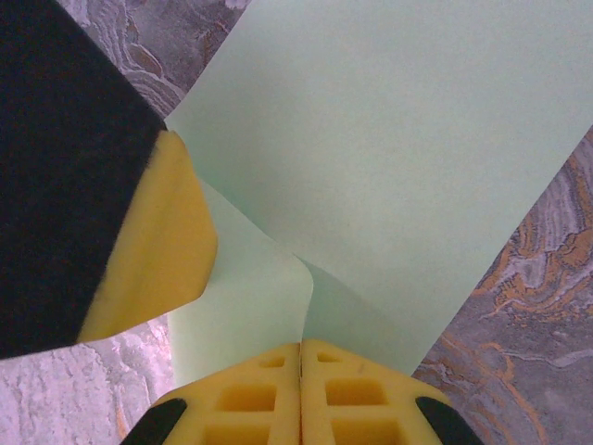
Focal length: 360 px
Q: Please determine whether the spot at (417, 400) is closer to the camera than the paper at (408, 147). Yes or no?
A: yes
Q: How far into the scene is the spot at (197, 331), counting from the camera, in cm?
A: 10.2 cm
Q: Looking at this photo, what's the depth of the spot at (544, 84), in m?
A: 0.093 m
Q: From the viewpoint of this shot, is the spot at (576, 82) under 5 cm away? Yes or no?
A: no
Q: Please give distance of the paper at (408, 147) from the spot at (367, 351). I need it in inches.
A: 2.2 in
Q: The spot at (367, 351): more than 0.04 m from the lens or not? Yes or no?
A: yes
